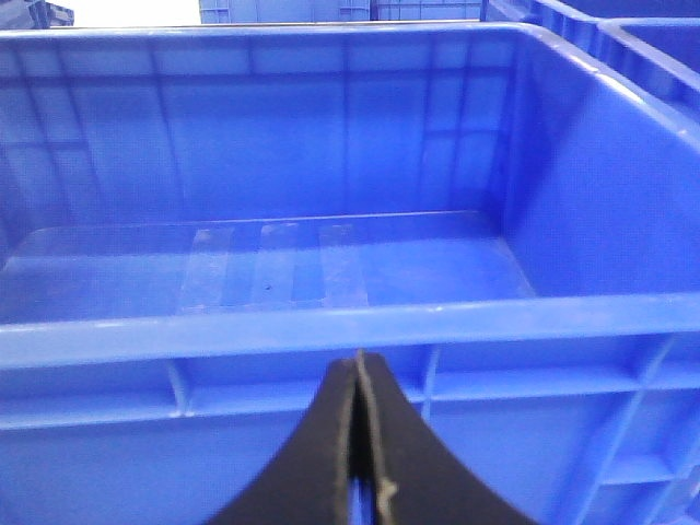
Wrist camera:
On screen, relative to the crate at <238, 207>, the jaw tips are lower.
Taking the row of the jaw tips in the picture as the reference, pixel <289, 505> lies below it.
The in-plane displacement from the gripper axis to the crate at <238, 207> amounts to 9.3 cm left and 5.3 cm down.
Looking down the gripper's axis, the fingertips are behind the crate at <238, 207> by 33.8 cm.
